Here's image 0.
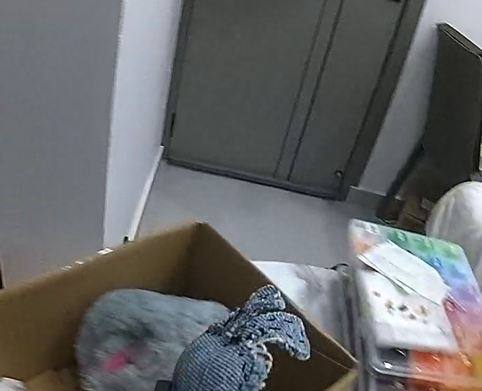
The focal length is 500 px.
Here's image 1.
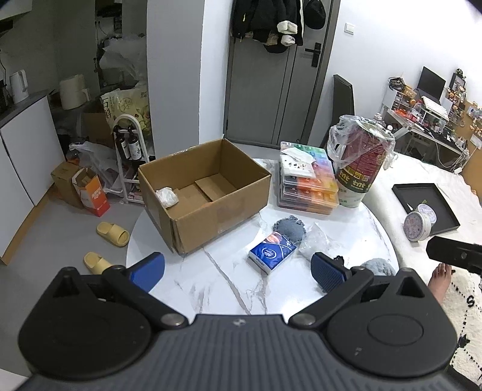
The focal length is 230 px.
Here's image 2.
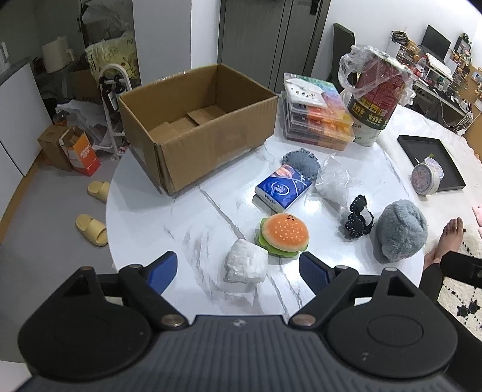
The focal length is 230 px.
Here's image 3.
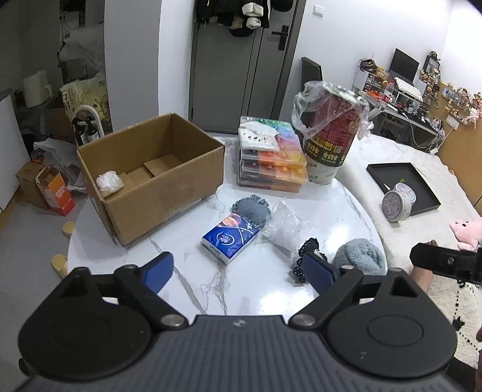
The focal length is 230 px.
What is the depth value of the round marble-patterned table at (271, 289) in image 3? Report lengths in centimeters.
Estimated at 29.2 cm.

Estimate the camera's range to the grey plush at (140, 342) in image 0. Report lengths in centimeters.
Looks like 28.3 cm.

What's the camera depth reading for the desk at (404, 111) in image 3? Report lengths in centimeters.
Somewhere near 142.7 cm.

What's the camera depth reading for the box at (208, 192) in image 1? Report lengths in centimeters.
Somewhere near 48.6 cm.

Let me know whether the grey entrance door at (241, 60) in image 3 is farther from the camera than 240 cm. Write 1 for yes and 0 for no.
0

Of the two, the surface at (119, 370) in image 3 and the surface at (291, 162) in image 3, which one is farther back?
The surface at (291, 162) in image 3, I'd say.

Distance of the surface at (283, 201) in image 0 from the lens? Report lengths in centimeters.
Somewhere near 192.5 cm.

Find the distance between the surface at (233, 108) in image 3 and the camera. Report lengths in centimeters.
Close to 183.4 cm.

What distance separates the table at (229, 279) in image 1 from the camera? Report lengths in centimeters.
Approximately 35.6 cm.

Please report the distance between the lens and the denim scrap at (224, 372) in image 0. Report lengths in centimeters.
About 13.3 cm from the camera.

